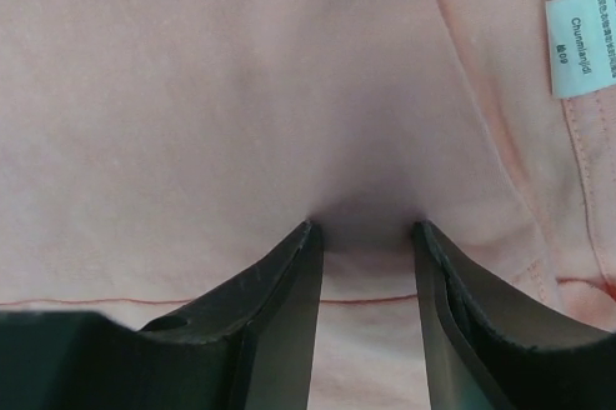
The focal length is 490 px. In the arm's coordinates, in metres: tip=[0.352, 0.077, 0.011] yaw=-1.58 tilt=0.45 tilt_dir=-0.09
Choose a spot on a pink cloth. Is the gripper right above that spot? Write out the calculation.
Pink cloth: at (215, 55)
Where the gripper would land: (366, 231)
Gap right in the picture ≈ -0.038 m
Gap up in the picture ≈ 0.055 m
Picture right, in the arm's axes = (cos(yaw), sin(yaw)) = (cos(-1.58), sin(-1.58)) = (-0.009, -1.000)
Picture up, in the arm's axes = (-sin(yaw), cos(yaw)) = (1.000, -0.009)
Move = gap right × picture right + gap up × picture up = -0.038 × (-0.009, -1.000) + 0.055 × (1.000, -0.009) = (0.055, 0.038) m
Goal = tip + move = (0.352, 0.077) + (0.055, 0.038) = (0.407, 0.115) m
Length of the move = √(0.055² + 0.038²) = 0.067 m
Lined up (within 0.02 m)? 0.067 ≥ 0.02, so no
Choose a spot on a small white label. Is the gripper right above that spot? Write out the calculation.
Small white label: at (609, 30)
Where the gripper would land: (366, 231)
Gap right in the picture ≈ 0.058 m
Gap up in the picture ≈ 0.061 m
Picture right, in the arm's axes = (cos(yaw), sin(yaw)) = (cos(-1.58), sin(-1.58)) = (-0.009, -1.000)
Picture up, in the arm's axes = (-sin(yaw), cos(yaw)) = (1.000, -0.009)
Move = gap right × picture right + gap up × picture up = 0.058 × (-0.009, -1.000) + 0.061 × (1.000, -0.009) = (0.060, -0.059) m
Goal = tip + move = (0.352, 0.077) + (0.060, -0.059) = (0.412, 0.018) m
Length of the move = √(0.060² + (-0.059)²) = 0.084 m
Lined up (within 0.02 m)? 0.084 ≥ 0.02, so no
